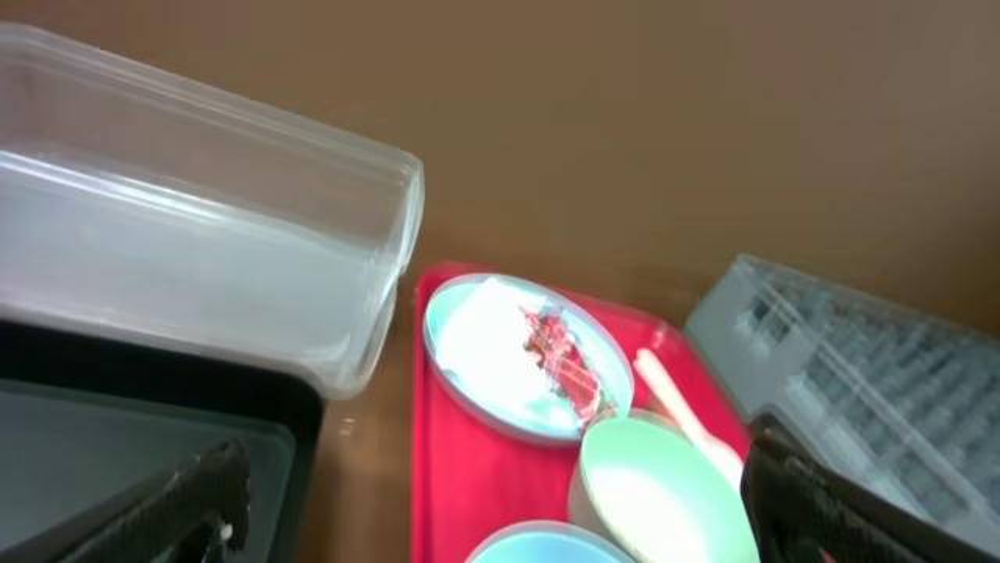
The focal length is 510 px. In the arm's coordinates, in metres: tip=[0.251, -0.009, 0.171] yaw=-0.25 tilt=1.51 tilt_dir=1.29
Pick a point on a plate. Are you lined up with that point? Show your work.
Plate: pixel (486, 335)
Where the gripper would land, going straight down: below the picture
Gap right in the picture ≈ 0.057 m
Gap up in the picture ≈ 0.291 m
Picture right, in the arm's axes = (cos(yaw), sin(yaw)) = (cos(-0.25), sin(-0.25)) = (0.969, -0.247)
Picture up, in the arm's axes = (-sin(yaw), cos(yaw)) = (0.247, 0.969)
Move = gap right · picture right + gap up · picture up = 0.057 · (0.969, -0.247) + 0.291 · (0.247, 0.969) = (0.127, 0.268) m
Goal = tip + move = (0.251, -0.009) + (0.127, 0.268) = (0.378, 0.259) m
Length of the move = √(0.127² + 0.268²) = 0.297 m
Lined up (within 0.02 m)? 0.297 ≥ 0.02, so no
